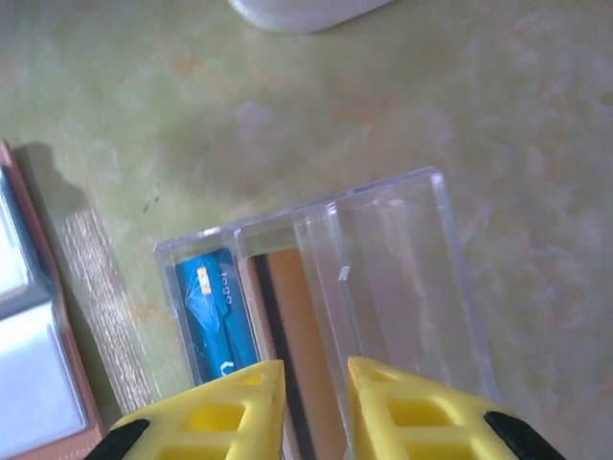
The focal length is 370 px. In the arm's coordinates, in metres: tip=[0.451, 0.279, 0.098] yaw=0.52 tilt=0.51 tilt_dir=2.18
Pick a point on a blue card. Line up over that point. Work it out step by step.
Blue card: pixel (215, 316)
Spot straight below the gripper: (321, 340)
Error right in the picture ≈ -0.042 m
Error up in the picture ≈ 0.007 m
Picture right, in the arm's axes = (cos(yaw), sin(yaw)) = (cos(0.52), sin(0.52)) = (0.868, 0.497)
Picture up, in the arm's axes = (-sin(yaw), cos(yaw)) = (-0.497, 0.868)
Move = error right × picture right + error up × picture up = -0.042 × (0.868, 0.497) + 0.007 × (-0.497, 0.868) = (-0.040, -0.015) m
Target = tip + move = (0.451, 0.279) + (-0.040, -0.015) = (0.411, 0.264) m
Distance to move = √((-0.040)² + (-0.015)²) = 0.043 m
Lined up already (within 0.02 m)? 0.043 ≥ 0.02, so no
